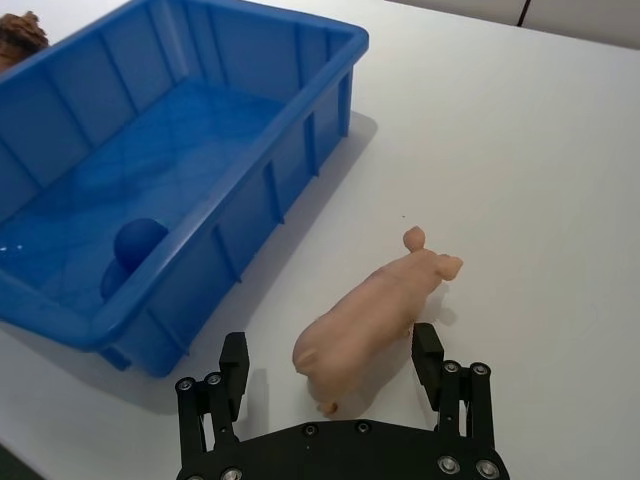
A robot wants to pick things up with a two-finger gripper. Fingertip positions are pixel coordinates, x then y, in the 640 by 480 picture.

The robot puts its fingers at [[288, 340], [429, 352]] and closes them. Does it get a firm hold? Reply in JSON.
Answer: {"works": true}

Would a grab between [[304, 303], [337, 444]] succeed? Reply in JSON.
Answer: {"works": true}

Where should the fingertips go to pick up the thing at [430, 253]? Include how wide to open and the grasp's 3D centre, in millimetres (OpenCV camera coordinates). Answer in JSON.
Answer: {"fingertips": [[335, 294], [421, 367]], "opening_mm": 53, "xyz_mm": [27, 42, 187]}

